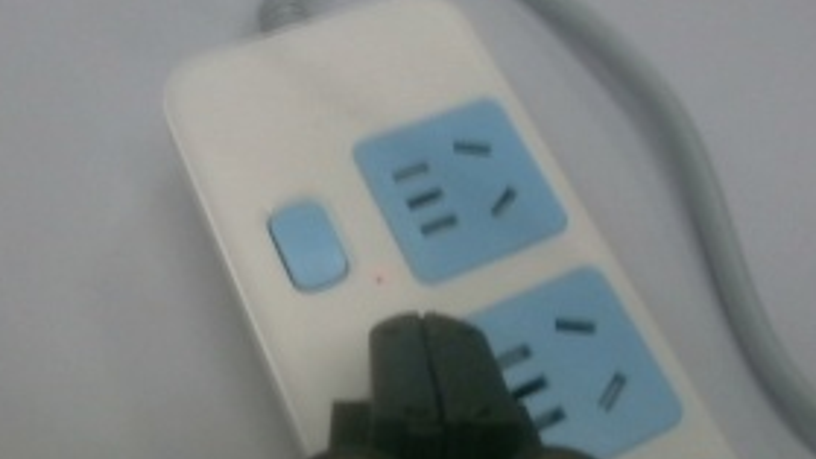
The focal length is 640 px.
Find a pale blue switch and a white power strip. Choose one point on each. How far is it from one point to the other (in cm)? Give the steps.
Pale blue switch: at (308, 244), depth ≈ 12.1 cm
White power strip: at (331, 194), depth ≈ 12.5 cm
Offset across the image ≈ 1.1 cm
Depth offset = 12.5 - 12.1 = 0.4 cm
Distance = √(offset across the image² + depth offset²) = √(1.1² + 0.4²) = 1.2 cm
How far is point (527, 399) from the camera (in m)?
0.114
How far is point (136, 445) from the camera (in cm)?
13.6
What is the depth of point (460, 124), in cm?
13.2
